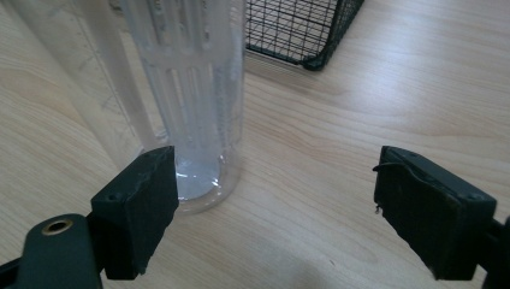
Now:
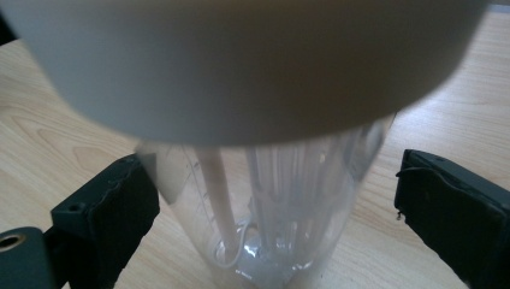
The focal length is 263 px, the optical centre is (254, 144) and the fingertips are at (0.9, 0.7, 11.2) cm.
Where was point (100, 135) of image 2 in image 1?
[29, 59]
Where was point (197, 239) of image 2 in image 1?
[118, 150]
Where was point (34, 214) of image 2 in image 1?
out of view
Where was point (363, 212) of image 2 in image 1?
[287, 135]
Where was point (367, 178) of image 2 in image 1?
[290, 105]
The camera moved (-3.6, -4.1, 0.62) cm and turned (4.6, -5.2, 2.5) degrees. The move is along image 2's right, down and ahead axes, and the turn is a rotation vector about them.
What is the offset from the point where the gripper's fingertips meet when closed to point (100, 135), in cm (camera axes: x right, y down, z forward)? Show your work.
Match in image 1: (29, 59)
Lens distortion: small
Corrected for the turn = (29, 59) rotated by (-4.6, 5.2, -2.5) degrees = (69, 95)
Disparity in y = 95 - 135 = -40 px
Pixels from centre = 95 - 144 = -49 px
Depth = (focal length * move down - pixels from centre * move ahead) / disparity = (263 * (-4.1) - (-49) * 0.62) / (-40) = (-1078.3 - (-30.38)) / (-40) = -1047.92 / (-40) = 26.2 cm
Right of the camera: about -15.5 cm
Down from the camera: about -0.9 cm
Offset = (right, down, depth) - fingertips = (-15.5, -0.9, 26.2) - (0.9, 0.7, 11.2) = (-16.4, -1.6, 15.0) cm
Between the fingers? no
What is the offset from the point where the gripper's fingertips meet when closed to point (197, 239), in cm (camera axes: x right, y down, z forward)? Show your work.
Match in image 1: (118, 150)
Lens distortion: small
Corrected for the turn = (118, 150) rotated by (-4.6, 5.2, -2.5) degrees = (147, 176)
Disparity in y = 176 - 239 = -63 px
Pixels from centre = 176 - 144 = 32 px
Depth = (focal length * move down - pixels from centre * move ahead) / disparity = (263 * (-4.1) - 32 * 0.62) / (-63) = (-1078.3 - 19.84) / (-63) = -1098.14 / (-63) = 17.4 cm
Right of the camera = (x - centre x) * depth / focal length = (197 - 254) * 17.4 / 263 = -3.8 cm
Down from the camera = (y - centre y) * depth / focal length = (239 - 144) * 17.4 / 263 = 6.3 cm
Offset = (right, down, depth) - fingertips = (-3.8, 6.3, 17.4) - (0.9, 0.7, 11.2) = (-4.7, 5.6, 6.2) cm
Between the fingers? no
